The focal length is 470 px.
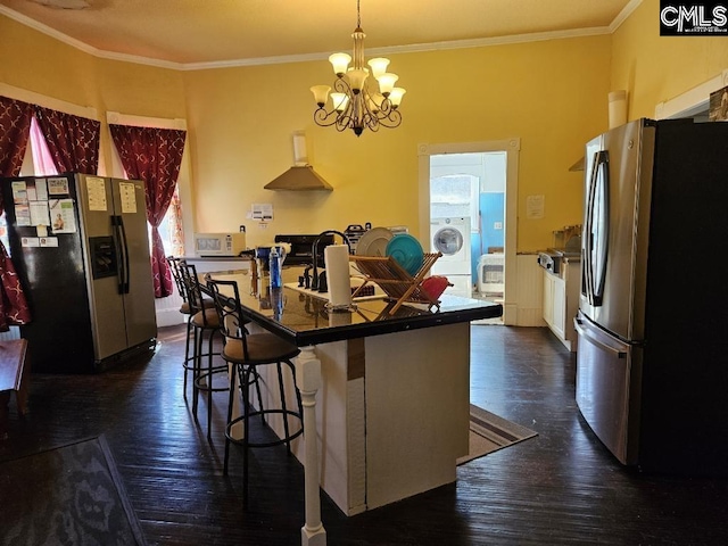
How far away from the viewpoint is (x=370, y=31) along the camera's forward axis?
4715mm

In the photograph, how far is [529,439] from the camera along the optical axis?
265 centimetres

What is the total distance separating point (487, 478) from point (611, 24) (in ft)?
15.1

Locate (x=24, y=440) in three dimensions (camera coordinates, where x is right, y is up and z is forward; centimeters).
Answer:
(-200, -99, 276)

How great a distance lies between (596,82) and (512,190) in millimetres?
1361

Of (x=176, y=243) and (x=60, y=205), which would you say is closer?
(x=60, y=205)

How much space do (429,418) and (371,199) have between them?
368 cm

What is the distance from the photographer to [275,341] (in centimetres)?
222

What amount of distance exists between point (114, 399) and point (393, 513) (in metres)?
2.36

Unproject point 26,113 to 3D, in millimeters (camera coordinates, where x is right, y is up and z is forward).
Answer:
(-2981, 1412, 4137)

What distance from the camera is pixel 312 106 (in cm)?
545

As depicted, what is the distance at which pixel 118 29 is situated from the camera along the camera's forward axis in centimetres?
446

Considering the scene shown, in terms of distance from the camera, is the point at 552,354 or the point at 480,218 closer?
the point at 552,354

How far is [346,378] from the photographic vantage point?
1.90 metres

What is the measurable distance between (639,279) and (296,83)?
14.6ft

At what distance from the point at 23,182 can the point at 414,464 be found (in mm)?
3856

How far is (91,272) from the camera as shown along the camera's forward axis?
12.9 ft

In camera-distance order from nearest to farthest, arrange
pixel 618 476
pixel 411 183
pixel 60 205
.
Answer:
pixel 618 476
pixel 60 205
pixel 411 183

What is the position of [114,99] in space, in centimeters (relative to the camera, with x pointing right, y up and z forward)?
(-274, 191, 514)

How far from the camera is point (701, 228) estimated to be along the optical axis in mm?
2174

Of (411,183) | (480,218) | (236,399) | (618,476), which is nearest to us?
(618,476)

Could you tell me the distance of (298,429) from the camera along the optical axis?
2.46 meters
